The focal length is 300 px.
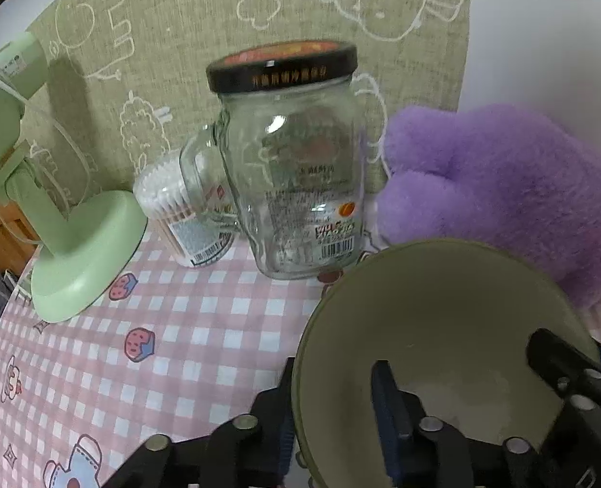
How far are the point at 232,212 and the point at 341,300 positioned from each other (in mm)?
114

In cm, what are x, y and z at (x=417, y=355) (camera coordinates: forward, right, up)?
(12.9, 5.7, -5.4)

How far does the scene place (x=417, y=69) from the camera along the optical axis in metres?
0.17

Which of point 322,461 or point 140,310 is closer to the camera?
point 322,461

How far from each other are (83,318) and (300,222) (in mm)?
209

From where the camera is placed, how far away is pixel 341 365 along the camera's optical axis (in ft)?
0.35

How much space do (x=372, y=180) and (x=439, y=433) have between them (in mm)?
178

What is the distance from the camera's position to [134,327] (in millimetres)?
189

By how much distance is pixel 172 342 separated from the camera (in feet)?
0.58

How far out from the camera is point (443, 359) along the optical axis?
0.419 ft

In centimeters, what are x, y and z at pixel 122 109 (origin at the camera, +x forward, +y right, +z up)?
(23.6, -18.0, 14.2)

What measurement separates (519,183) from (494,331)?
0.287 ft

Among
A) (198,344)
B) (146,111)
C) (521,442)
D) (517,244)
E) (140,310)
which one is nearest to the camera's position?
(521,442)

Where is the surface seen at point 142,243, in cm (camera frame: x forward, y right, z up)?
(25.1, -14.9, 0.5)

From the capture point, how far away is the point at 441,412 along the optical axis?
117 millimetres

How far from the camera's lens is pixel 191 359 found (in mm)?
168

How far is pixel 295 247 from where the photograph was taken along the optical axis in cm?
17.7

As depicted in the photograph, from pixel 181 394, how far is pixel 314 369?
4.27 inches

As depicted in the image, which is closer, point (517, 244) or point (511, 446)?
point (511, 446)

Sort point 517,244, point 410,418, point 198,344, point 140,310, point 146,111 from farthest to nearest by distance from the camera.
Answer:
point 146,111 > point 140,310 > point 198,344 > point 517,244 > point 410,418

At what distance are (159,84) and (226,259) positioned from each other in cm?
17.4

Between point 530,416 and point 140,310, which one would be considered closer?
point 530,416

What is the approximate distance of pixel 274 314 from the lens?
0.601ft
